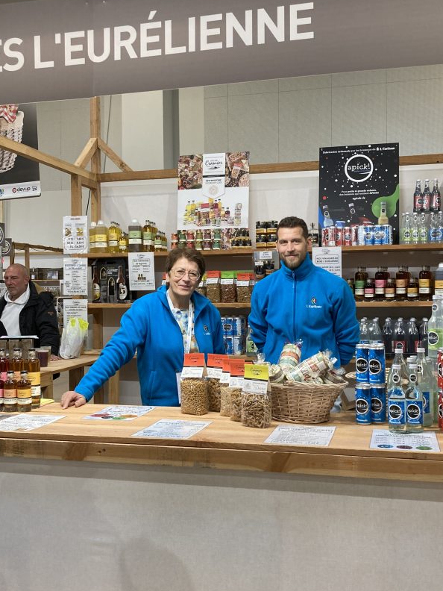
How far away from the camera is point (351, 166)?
4749mm

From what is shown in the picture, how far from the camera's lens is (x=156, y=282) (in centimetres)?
545

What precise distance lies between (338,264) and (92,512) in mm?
3060

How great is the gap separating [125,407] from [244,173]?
10.0 feet

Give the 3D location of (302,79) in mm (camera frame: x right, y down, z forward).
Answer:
(1066, -2842, 7773)

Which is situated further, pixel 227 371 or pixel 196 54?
pixel 227 371

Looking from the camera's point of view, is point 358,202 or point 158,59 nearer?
point 158,59

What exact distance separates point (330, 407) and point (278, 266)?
2826 millimetres

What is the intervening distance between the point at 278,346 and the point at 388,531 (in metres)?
1.63

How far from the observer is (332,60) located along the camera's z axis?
5.67ft

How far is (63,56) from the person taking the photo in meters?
1.92

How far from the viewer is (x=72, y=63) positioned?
6.28 ft

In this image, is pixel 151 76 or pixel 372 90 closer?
pixel 151 76

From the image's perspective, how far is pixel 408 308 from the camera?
189 inches

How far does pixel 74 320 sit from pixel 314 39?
3.90m

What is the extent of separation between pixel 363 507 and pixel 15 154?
13.7ft

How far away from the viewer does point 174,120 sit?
779 cm

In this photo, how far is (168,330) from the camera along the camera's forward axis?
109 inches

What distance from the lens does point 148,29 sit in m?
1.85

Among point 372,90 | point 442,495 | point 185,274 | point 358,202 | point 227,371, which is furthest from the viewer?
point 372,90

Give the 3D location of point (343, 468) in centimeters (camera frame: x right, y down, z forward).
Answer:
(36, 51, 173)

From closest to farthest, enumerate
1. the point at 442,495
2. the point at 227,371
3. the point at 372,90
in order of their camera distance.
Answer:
the point at 442,495 → the point at 227,371 → the point at 372,90

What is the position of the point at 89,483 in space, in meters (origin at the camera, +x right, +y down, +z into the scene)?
(-0.45, 0.65, 2.04)
